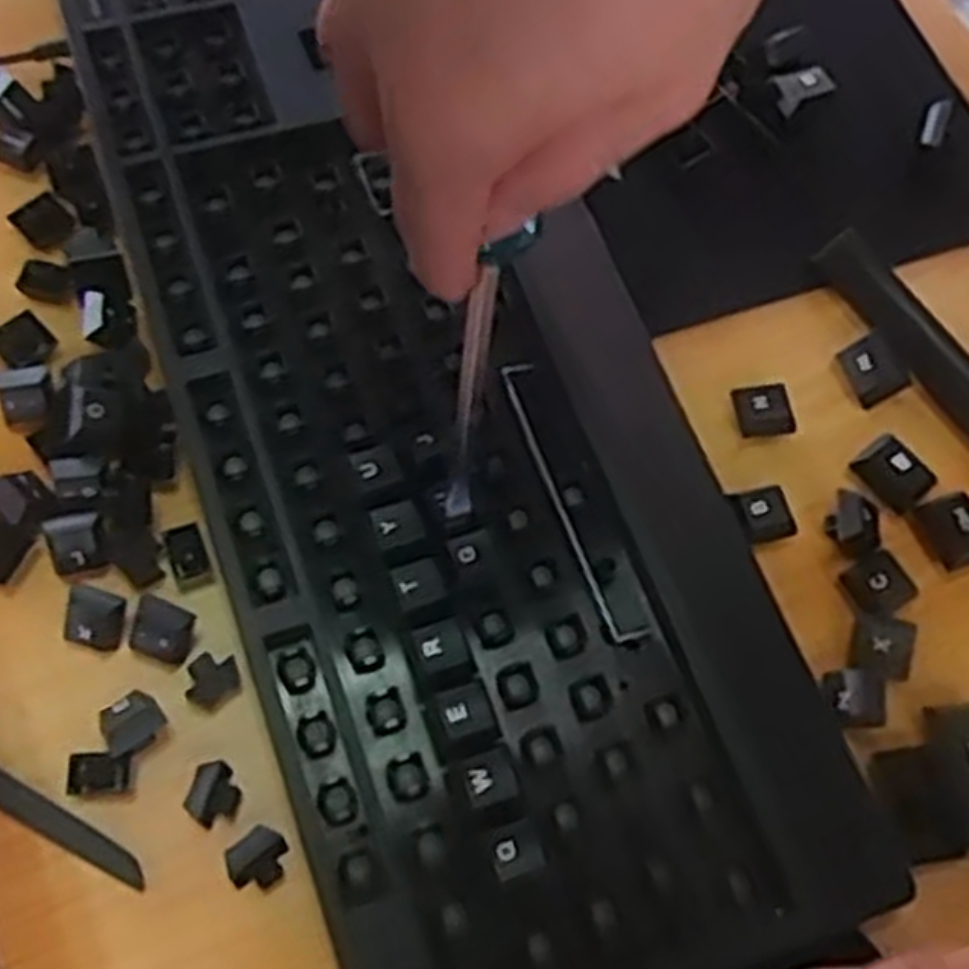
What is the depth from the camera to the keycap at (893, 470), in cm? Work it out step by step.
Edge pixels: (867, 447), (921, 502)
Real size parallel to the image plane ≈ 2.4 cm
Size in pixels = √((921 - 867)² + (502 - 447)²) = 77 px
Focal length ≈ 1210 px
Depth = focal length × real size / size in pixels = 1210 × 2.4 / 77 = 37.7 cm
